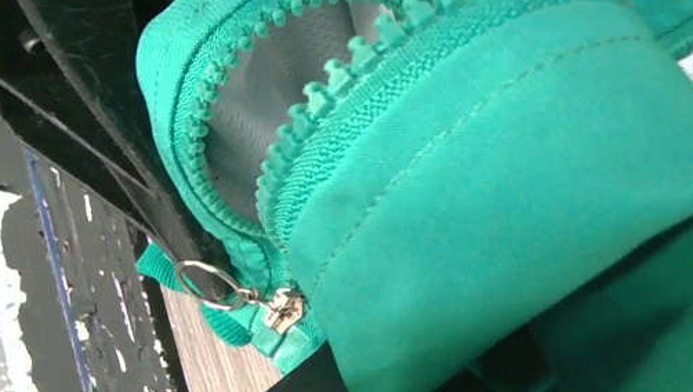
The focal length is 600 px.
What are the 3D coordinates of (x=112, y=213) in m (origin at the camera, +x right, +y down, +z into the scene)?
(-0.126, 0.010, 0.335)

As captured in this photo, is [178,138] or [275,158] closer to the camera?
[275,158]

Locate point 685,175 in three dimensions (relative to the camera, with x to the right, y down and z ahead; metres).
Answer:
(0.046, -0.003, 0.077)

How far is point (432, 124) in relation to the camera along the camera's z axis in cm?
8.2

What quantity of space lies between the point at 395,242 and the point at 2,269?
14.58 inches

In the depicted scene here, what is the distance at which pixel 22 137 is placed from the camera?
17.2cm

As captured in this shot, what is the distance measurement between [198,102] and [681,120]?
0.258ft

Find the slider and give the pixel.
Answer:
(278, 307)

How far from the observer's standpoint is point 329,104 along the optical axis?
0.086 m

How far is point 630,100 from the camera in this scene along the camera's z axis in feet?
0.267

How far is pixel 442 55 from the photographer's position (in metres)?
0.084

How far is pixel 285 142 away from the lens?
0.088 meters

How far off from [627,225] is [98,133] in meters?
0.131

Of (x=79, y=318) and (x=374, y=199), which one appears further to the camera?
(x=79, y=318)

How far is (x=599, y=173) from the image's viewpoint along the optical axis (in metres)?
0.077

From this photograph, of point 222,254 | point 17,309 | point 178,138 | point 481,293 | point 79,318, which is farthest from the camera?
point 17,309

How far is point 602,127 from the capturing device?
0.259ft
